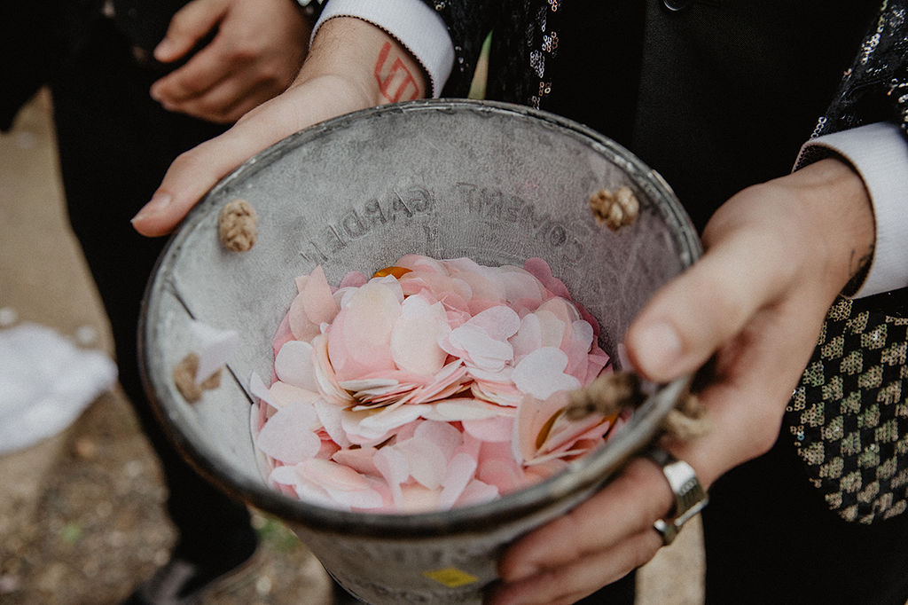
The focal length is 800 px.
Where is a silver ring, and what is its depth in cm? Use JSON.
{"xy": [681, 491], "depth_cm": 25.1}
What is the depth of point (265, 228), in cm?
27.8
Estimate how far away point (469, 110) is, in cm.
27.9
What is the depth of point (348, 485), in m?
0.26
